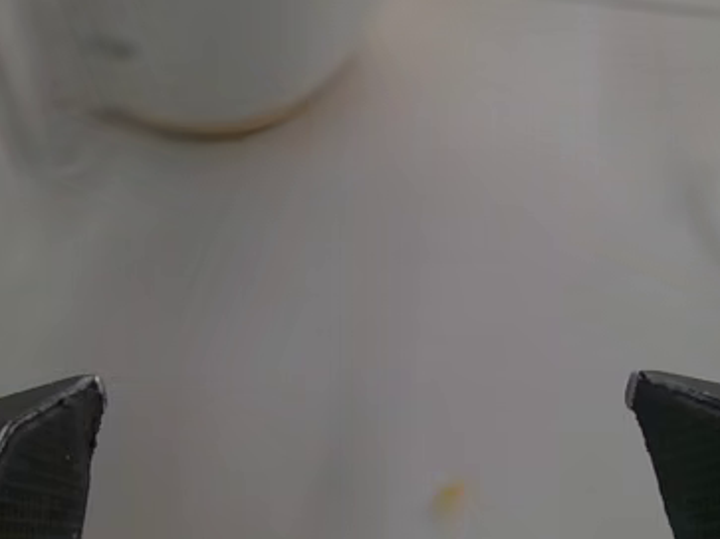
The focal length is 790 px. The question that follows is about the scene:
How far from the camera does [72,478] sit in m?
0.09

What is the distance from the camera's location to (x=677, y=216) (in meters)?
0.28

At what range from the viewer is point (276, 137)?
283 mm

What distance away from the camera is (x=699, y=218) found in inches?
11.10

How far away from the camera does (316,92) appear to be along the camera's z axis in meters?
0.30

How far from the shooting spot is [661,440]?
0.10 meters
